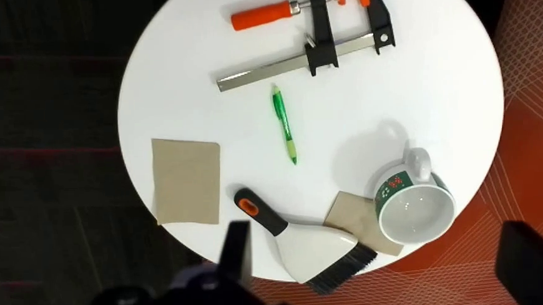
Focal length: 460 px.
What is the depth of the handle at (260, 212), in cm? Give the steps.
Real span: about 10.2 cm
Edge pixels: (237, 191), (282, 231)
Apparent span = sqrt((282 - 237)^2 + (231 - 191)^2) = 60 px
Distance from the camera = focal length * real span / apparent span = 460 * 10.2 / 60 = 78.2 cm
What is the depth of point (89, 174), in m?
1.61
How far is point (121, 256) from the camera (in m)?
1.85
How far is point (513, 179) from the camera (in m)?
1.14
